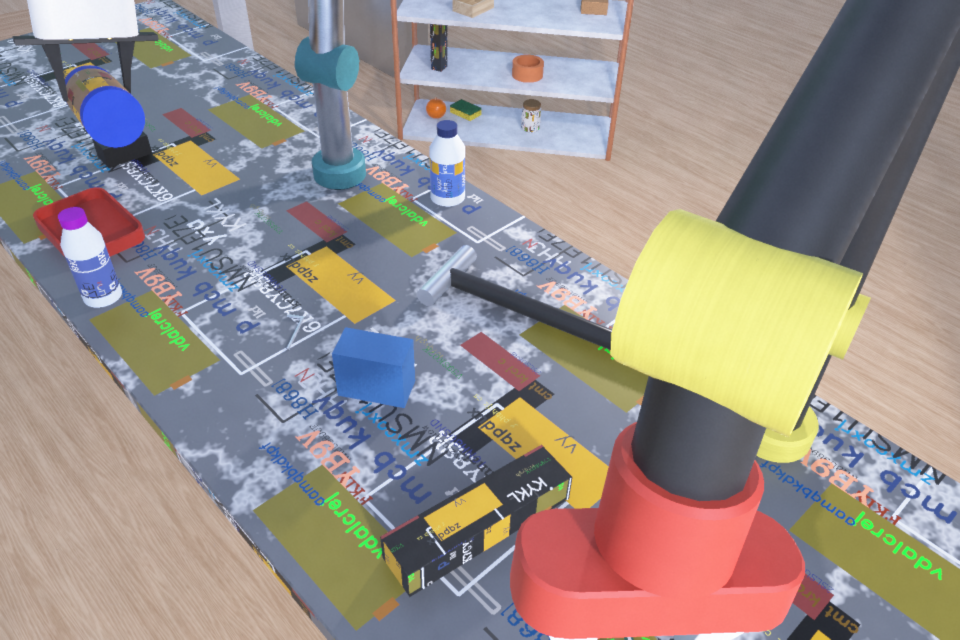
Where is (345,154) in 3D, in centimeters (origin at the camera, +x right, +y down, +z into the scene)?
(-20.6, -25.3, 124.8)

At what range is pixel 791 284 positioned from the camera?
0.276 m

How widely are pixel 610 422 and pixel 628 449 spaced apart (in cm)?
59.6

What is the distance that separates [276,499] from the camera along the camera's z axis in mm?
848

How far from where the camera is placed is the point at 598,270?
1.135m

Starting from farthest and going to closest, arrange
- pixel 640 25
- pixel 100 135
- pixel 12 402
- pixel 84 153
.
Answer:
pixel 640 25, pixel 12 402, pixel 84 153, pixel 100 135

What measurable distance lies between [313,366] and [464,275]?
23.4cm

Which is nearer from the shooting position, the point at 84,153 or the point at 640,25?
the point at 84,153

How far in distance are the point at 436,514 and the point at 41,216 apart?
79.2 centimetres

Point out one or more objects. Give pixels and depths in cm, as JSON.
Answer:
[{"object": "block", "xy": [374, 367], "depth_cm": 90.7}]

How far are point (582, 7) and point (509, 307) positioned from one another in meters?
1.758

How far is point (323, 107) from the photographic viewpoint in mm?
1189

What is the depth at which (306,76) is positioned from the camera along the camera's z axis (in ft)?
3.806

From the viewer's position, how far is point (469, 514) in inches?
31.23

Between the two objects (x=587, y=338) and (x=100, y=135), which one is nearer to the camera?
(x=100, y=135)

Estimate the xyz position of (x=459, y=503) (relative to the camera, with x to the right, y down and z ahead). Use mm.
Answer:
(-20, 181, 802)

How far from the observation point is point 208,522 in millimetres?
1657

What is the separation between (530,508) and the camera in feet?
2.670
